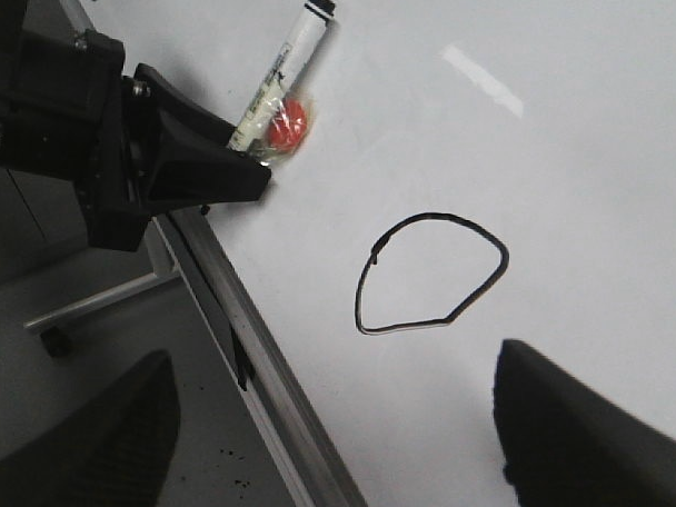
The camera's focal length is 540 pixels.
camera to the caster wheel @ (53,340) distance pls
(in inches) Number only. 49.2
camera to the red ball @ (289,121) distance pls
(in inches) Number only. 11.4
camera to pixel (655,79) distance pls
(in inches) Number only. 7.6
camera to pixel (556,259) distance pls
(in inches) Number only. 8.3
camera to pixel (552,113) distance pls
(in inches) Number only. 8.4
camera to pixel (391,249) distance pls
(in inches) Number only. 10.2
